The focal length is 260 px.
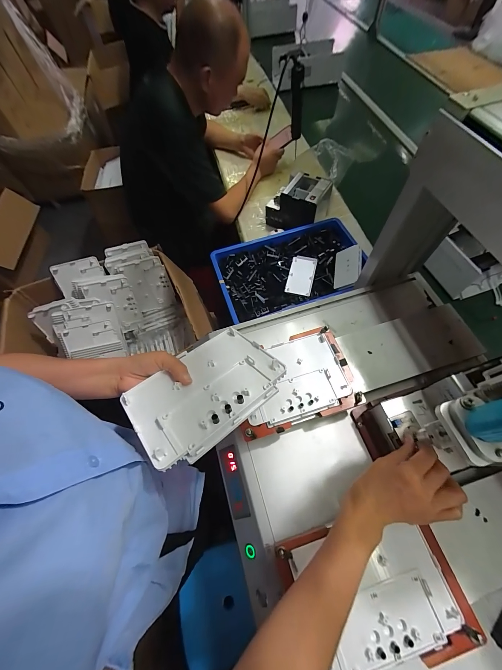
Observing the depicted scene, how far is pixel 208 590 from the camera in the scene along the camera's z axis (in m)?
0.723

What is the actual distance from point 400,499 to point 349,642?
19.1 centimetres

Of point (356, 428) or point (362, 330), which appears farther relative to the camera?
point (362, 330)

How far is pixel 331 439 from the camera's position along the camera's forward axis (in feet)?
1.579

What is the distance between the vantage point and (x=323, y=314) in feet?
1.959

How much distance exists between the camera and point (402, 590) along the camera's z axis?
337 millimetres

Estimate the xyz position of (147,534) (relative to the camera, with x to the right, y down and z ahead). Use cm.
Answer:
(-12.8, 24.7, 31.8)

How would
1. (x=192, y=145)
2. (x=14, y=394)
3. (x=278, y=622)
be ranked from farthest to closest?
(x=192, y=145), (x=278, y=622), (x=14, y=394)

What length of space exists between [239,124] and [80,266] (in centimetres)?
114.0

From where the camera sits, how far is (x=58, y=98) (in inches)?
64.09

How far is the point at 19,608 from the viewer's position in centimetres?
15.1

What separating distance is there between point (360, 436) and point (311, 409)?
12.2cm

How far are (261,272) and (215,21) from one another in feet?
2.183

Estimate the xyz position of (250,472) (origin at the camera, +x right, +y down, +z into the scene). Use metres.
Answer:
(0.000, 0.247, 0.463)

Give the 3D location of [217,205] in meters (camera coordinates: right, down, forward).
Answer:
(-0.121, -0.460, 0.921)

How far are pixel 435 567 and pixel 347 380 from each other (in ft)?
0.875

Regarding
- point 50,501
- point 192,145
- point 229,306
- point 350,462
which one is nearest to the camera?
point 50,501

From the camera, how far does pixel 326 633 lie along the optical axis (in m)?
0.260

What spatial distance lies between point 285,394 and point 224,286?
393 mm

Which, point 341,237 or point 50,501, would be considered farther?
point 341,237

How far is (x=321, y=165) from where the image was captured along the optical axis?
0.925m

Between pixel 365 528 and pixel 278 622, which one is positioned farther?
pixel 365 528

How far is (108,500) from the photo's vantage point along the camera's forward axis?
0.224 m
